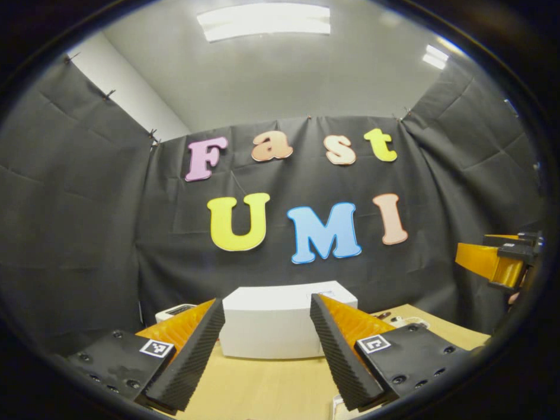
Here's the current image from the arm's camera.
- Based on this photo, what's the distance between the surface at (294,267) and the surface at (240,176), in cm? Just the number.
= 67.5
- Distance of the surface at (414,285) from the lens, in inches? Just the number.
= 31.3
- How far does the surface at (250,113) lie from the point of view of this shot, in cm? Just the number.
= 247.6
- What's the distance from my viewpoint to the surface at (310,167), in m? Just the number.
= 1.099
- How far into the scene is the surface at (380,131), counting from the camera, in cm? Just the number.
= 118.7
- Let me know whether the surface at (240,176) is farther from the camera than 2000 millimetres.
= No.
